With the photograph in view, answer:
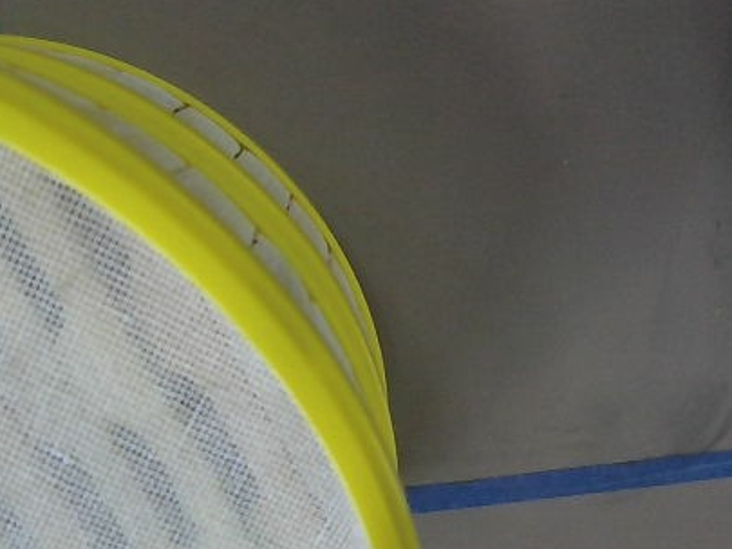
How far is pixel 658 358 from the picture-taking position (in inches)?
10.27

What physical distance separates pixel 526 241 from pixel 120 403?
0.136m

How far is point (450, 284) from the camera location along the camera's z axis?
0.252 meters

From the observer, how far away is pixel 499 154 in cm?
24.5

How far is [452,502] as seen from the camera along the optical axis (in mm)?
268

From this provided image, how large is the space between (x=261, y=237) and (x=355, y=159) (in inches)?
4.42

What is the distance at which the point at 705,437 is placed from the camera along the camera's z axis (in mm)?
268

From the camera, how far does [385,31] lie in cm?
23.6

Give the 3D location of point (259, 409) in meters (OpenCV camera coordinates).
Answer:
(-0.020, 0.025, 0.156)

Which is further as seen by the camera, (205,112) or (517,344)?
(517,344)

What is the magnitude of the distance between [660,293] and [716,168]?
40mm

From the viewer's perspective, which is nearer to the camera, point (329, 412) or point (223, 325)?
point (329, 412)

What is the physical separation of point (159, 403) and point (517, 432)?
0.455 ft

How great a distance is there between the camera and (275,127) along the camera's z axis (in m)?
0.239

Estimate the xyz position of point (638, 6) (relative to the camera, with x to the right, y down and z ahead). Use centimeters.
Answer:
(7.6, -7.4, 23.8)

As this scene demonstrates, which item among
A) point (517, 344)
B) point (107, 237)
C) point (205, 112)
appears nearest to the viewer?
point (107, 237)

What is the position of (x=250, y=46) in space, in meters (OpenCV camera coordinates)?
(-0.032, -0.063, 0.235)

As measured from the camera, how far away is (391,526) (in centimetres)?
12.9

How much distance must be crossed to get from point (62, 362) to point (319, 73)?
116 millimetres

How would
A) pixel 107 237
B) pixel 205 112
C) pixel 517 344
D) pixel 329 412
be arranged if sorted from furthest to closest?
pixel 517 344 → pixel 205 112 → pixel 107 237 → pixel 329 412

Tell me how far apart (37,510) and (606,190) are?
0.577ft

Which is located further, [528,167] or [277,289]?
[528,167]

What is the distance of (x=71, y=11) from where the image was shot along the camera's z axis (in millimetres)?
230
